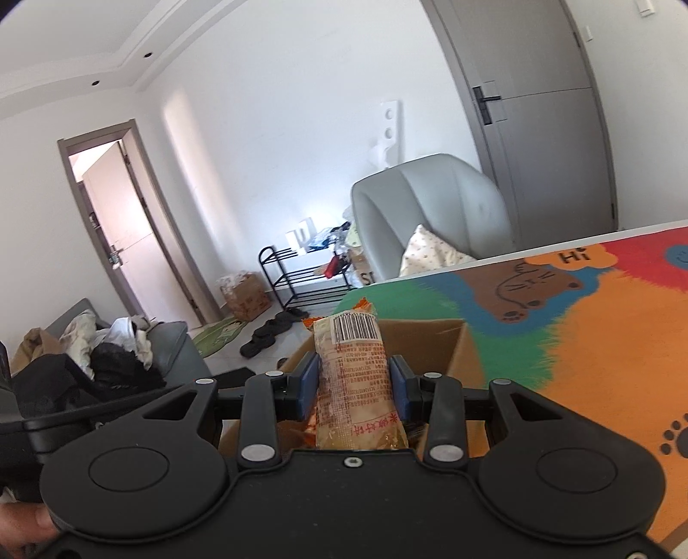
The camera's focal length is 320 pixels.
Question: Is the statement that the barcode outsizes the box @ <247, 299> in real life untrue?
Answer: yes

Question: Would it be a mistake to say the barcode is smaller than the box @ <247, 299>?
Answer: no

